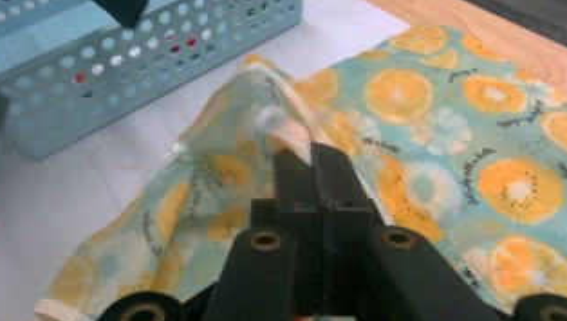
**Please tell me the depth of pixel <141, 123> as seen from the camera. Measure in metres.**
Maybe 0.315 metres.

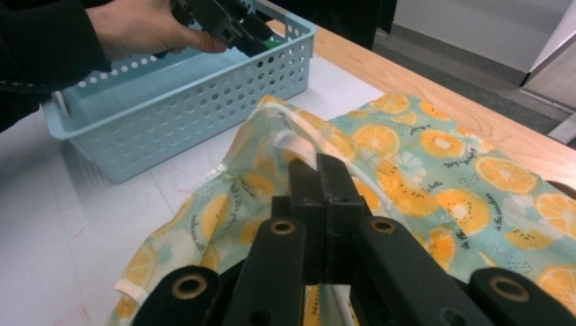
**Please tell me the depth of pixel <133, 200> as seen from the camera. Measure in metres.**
Maybe 0.302 metres.

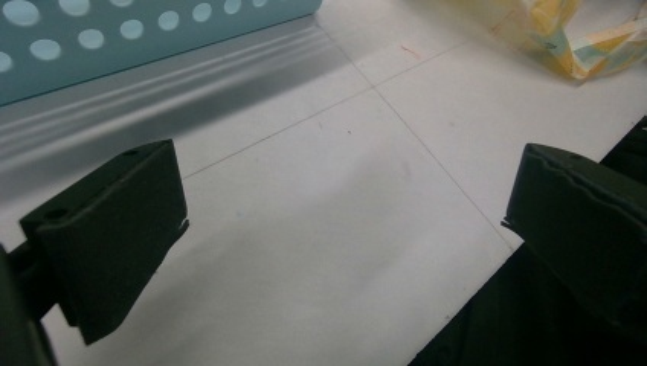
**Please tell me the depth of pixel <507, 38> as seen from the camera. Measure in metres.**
Maybe 0.233 metres.

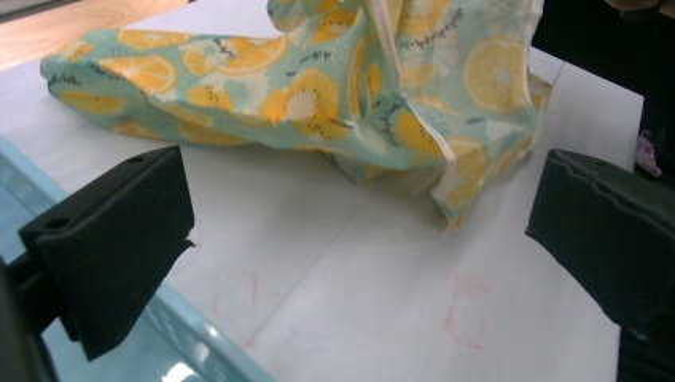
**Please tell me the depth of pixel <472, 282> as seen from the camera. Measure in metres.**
Maybe 0.247 metres.

